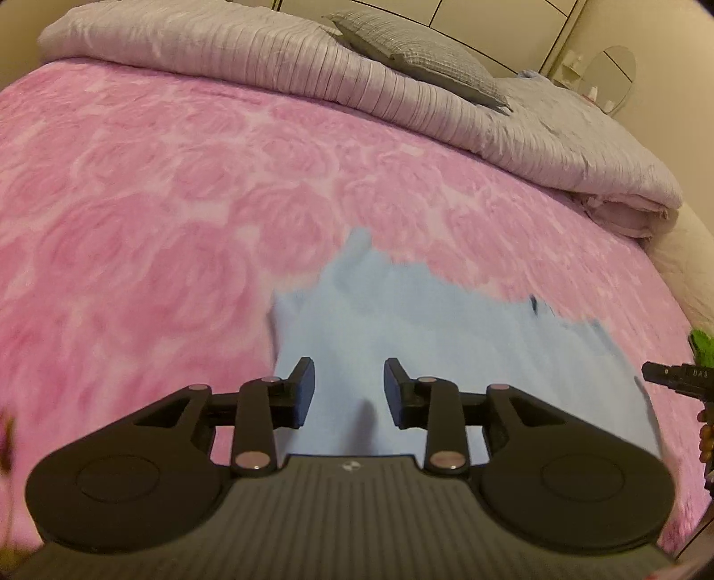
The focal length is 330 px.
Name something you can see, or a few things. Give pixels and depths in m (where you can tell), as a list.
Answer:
- rolled pale lilac ribbed quilt (277, 58): 0.472 m
- light blue soft-fabric garment (446, 348)
- grey textured pillow (429, 58): 0.550 m

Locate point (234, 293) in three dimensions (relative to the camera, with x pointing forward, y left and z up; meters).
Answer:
(0.235, 0.085, -0.004)

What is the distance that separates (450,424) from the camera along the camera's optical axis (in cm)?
7.4

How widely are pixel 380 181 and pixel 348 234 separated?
5.26 inches

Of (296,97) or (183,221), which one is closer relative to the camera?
(183,221)

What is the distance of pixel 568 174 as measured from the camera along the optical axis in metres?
0.647

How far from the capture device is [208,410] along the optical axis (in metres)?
0.083

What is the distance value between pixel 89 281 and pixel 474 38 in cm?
201.4

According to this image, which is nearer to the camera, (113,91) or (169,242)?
(169,242)

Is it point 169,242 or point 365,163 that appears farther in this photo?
point 365,163

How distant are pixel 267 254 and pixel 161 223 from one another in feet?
0.326

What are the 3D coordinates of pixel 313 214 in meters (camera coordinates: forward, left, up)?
(0.332, 0.037, 0.074)

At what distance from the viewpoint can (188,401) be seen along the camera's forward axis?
0.083 meters

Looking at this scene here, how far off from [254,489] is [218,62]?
633mm

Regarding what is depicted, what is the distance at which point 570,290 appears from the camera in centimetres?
43.3

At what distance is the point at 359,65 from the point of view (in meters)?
0.507

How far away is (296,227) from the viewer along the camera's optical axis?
1.013 ft

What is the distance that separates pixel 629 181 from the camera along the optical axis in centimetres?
62.9
